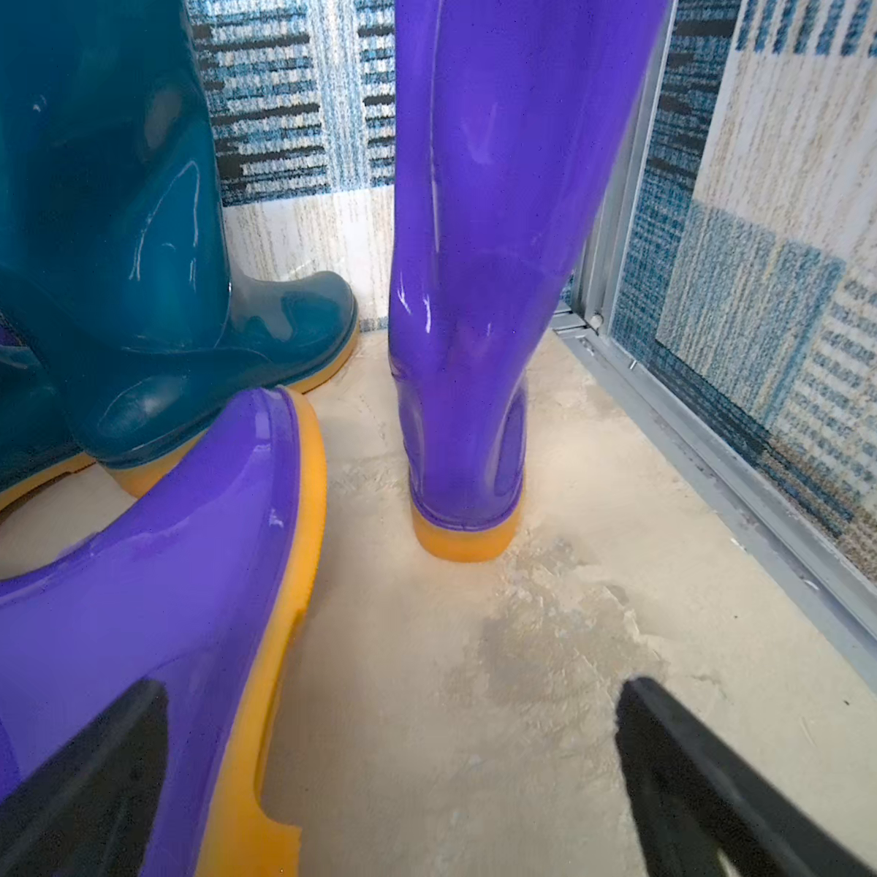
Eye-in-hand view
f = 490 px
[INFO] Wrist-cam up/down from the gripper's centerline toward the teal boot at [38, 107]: up
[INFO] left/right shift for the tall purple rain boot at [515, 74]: right 3.2 centimeters
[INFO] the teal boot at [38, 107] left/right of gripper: left
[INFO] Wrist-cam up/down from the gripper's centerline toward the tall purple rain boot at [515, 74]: up
